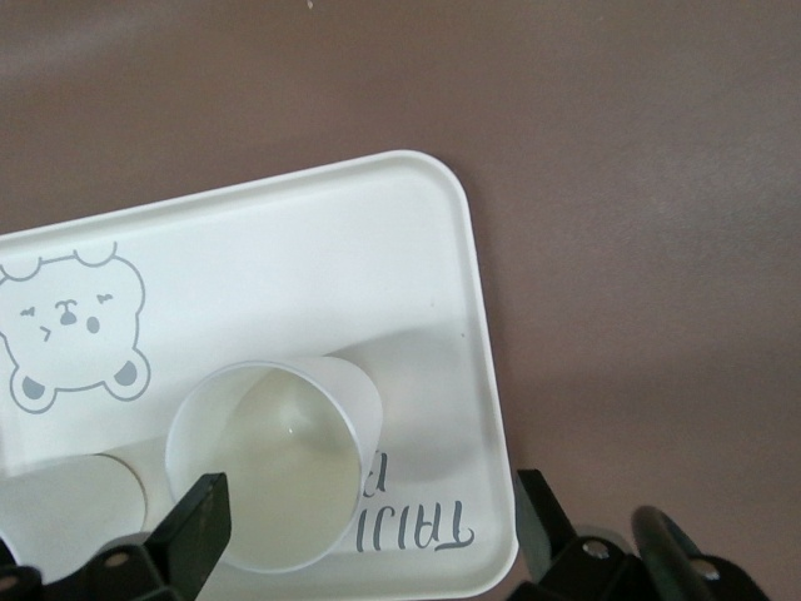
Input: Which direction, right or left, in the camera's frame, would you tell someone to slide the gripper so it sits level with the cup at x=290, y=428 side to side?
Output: left
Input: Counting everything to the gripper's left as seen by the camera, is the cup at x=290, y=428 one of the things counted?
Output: yes
